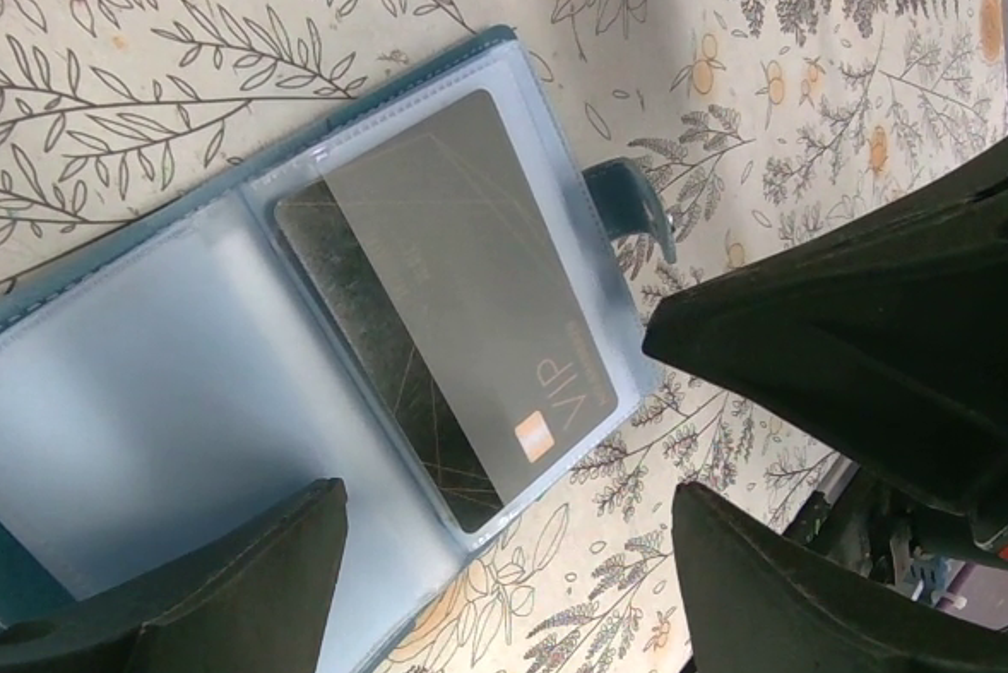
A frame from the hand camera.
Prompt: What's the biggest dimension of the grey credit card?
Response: 0.08 m

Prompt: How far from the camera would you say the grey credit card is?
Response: 0.15 m

